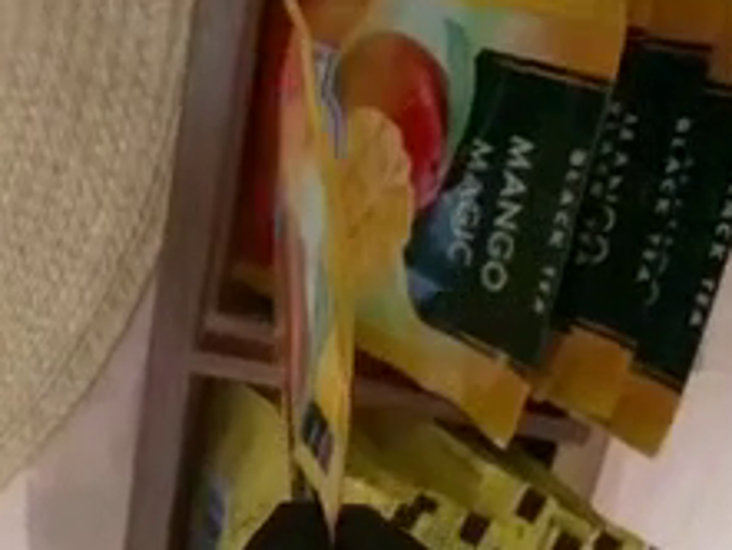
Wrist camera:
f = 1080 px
Operator: How far away from the viewer does the spot at 445,127 sit?
Robot: approximately 16.8 cm
Operator: From where this photo was taken, how far away is the spot at 524,233?
Robot: approximately 16.5 cm
Operator: Measure the spot at 187,518 to the spot at 577,356, straight line.
Robot: approximately 7.7 cm
Operator: how far apart the spot at 683,190 and the spot at 180,442
Robot: approximately 9.1 cm
Operator: How far back from the lens is the spot at 250,8?
Robot: approximately 16.9 cm
